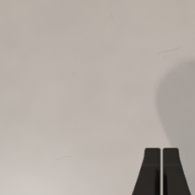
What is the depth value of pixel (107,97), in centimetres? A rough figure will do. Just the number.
28

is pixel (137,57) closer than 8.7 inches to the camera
No.

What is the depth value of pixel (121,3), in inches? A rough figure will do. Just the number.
12

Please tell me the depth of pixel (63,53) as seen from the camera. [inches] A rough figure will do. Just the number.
12

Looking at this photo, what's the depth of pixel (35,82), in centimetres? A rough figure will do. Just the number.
30

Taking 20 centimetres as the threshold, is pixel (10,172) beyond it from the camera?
Yes.

